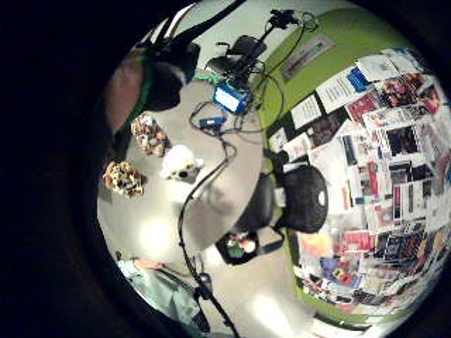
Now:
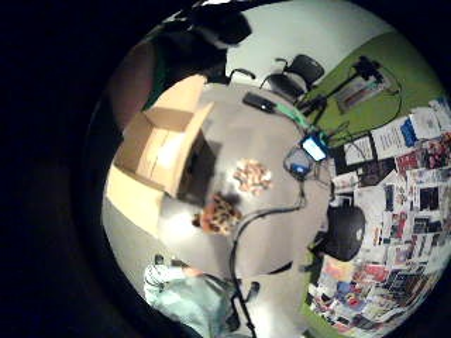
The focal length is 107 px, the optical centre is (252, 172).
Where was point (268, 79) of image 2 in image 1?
[209, 63]
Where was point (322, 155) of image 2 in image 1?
[235, 101]
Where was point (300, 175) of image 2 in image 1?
[214, 128]
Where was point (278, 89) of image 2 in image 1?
[217, 70]
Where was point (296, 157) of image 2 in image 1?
[206, 111]
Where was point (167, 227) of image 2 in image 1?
out of view
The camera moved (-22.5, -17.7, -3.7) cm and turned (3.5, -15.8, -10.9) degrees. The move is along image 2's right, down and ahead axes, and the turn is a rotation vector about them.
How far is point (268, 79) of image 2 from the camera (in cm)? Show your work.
Match in image 1: (209, 63)
Lens distortion: too large to triangulate
Depth ~ 106.1 cm
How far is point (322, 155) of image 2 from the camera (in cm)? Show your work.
Match in image 1: (235, 101)
Lens distortion: too large to triangulate
Depth ~ 42.7 cm
